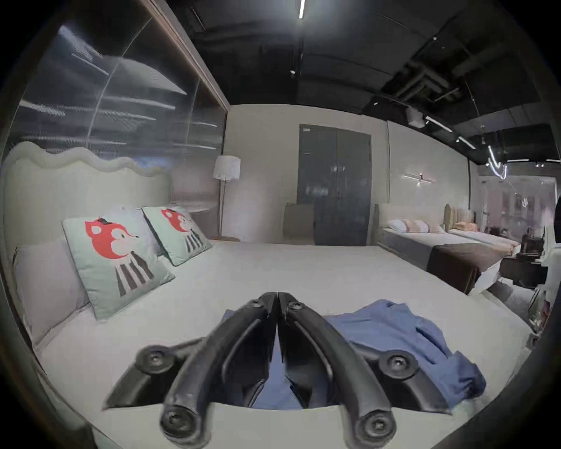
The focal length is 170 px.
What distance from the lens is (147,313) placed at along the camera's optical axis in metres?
0.367

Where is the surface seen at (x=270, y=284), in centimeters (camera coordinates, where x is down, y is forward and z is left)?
(26.0, 68.1, 4.5)

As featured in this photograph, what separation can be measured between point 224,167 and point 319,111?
6.964ft

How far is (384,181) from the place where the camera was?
283.8 cm

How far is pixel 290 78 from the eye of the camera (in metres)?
2.506

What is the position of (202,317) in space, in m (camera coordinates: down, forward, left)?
(0.287, 0.421, 0.240)

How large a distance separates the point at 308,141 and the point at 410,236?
7.604 ft

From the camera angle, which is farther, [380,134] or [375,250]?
[380,134]

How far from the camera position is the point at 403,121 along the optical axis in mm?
2644

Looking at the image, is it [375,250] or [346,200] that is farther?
[346,200]

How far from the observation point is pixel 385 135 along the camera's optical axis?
8.868 ft

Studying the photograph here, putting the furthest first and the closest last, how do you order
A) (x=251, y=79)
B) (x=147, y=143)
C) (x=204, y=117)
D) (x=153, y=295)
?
(x=251, y=79)
(x=204, y=117)
(x=147, y=143)
(x=153, y=295)

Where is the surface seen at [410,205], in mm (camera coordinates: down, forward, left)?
(-393, 2855, -2772)

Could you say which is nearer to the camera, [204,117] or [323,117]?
[204,117]

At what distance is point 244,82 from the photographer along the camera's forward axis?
2.533 meters

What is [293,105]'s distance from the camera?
2.626 metres

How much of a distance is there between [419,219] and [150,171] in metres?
4.226

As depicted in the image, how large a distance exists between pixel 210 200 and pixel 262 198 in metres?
0.881

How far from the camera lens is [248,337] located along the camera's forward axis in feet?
0.221

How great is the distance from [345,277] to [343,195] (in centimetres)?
240.6

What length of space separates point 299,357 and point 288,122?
3.255 metres

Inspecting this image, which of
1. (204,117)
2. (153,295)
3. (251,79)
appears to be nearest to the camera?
(153,295)

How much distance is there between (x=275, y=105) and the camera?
2.625 m
